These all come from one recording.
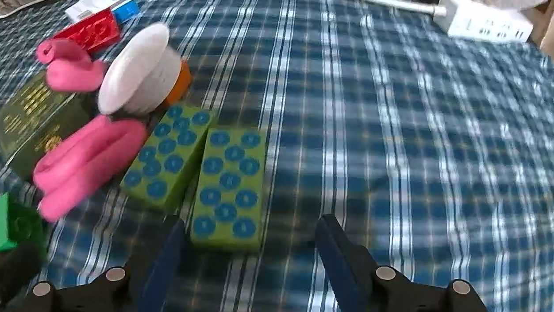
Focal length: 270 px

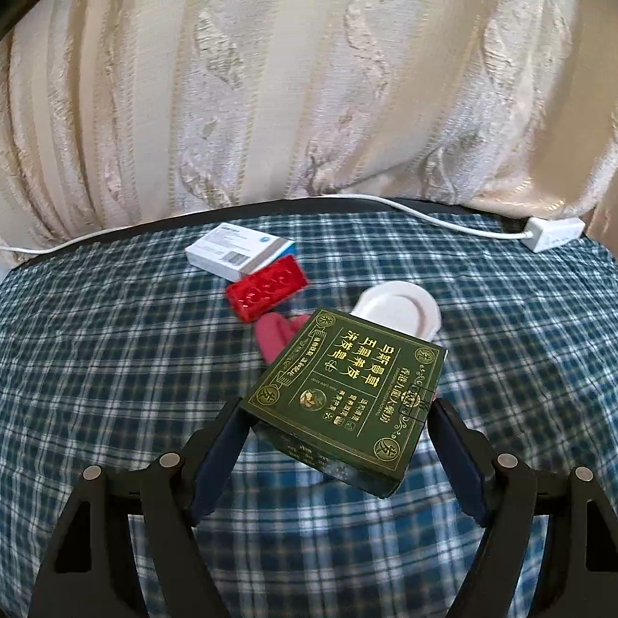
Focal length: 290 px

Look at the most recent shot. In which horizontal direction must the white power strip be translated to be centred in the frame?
Left
